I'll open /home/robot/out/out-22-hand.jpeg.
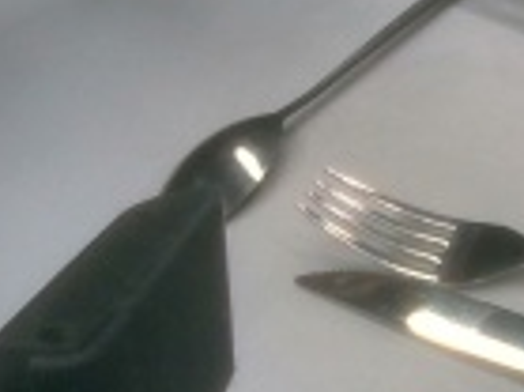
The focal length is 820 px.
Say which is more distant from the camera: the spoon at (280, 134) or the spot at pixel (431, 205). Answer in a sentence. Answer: My answer is the spoon at (280, 134).
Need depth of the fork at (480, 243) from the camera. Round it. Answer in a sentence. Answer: I'd estimate 22 centimetres.
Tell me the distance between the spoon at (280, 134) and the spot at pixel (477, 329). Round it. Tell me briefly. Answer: Roughly 11 centimetres in a straight line.
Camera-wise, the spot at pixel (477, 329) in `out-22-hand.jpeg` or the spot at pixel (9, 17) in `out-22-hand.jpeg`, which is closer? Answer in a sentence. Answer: The nearer one is the spot at pixel (477, 329) in `out-22-hand.jpeg`.
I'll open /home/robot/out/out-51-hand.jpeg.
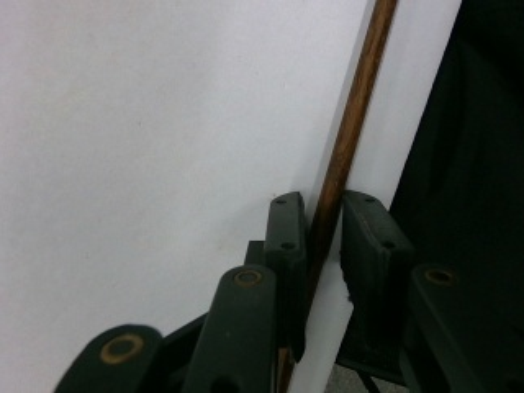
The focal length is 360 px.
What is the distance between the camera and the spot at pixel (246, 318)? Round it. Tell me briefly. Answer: Close to 6 centimetres.
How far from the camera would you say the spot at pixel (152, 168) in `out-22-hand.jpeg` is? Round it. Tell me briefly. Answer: 30 centimetres from the camera.
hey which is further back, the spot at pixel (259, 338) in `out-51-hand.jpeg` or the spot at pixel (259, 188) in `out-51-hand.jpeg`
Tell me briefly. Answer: Farther: the spot at pixel (259, 188) in `out-51-hand.jpeg`
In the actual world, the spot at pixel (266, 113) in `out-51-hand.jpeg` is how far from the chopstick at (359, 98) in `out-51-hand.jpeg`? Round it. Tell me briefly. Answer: Looks like 3 centimetres.
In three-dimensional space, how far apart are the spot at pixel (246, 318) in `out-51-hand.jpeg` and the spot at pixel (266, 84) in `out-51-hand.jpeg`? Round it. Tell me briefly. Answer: Best guess: 7 centimetres.
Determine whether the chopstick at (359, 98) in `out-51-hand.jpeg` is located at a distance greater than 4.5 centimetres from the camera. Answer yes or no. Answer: Yes
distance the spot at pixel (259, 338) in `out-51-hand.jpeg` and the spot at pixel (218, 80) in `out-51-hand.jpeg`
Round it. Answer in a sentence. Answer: I get 8 centimetres.
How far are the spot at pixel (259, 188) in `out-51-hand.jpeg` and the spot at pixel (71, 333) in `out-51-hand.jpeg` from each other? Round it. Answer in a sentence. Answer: I'd say 8 centimetres.
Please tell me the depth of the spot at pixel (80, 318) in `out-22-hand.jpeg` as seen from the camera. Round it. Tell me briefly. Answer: Estimated at 7 centimetres.
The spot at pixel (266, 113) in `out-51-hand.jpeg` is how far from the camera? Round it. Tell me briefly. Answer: 10 centimetres, roughly.
